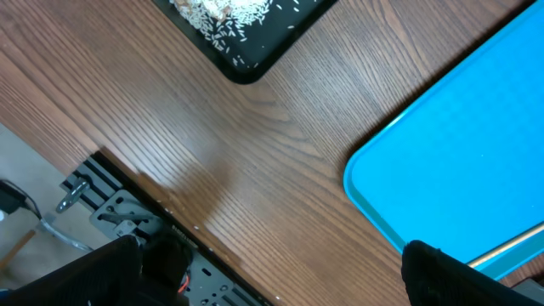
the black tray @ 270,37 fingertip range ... 10.3 inches
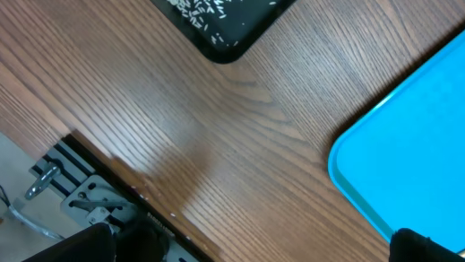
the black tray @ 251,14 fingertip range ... 10.3 inches
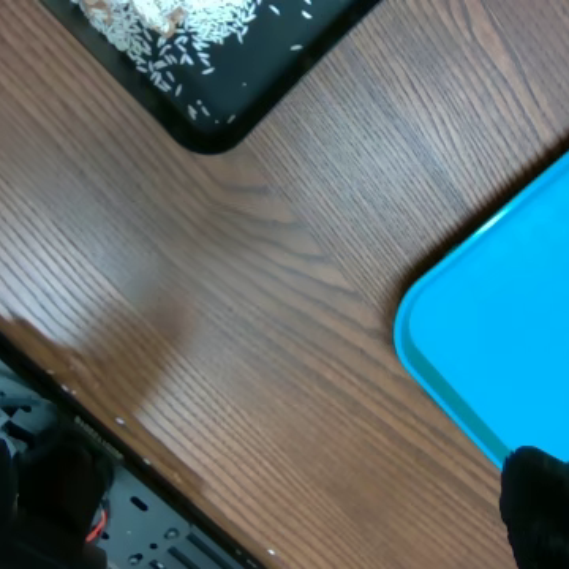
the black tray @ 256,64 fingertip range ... 10.4 inches
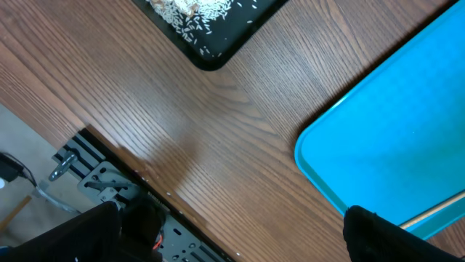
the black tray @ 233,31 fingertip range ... 10.1 inches
